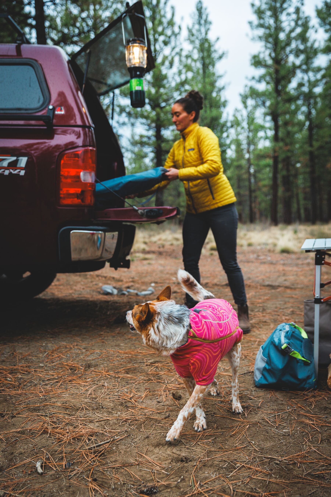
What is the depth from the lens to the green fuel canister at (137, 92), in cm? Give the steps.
Edges: (136, 78), (138, 107)
Actual span parallel to the image plane ≈ 32.5 cm
Span in the image = √((138 − 136)² + (107 − 78)²) = 29 px
Focal length ≈ 320 px
Depth = focal length × actual span ÷ span in the image = 320 × 32.5 ÷ 29 = 358.6 cm
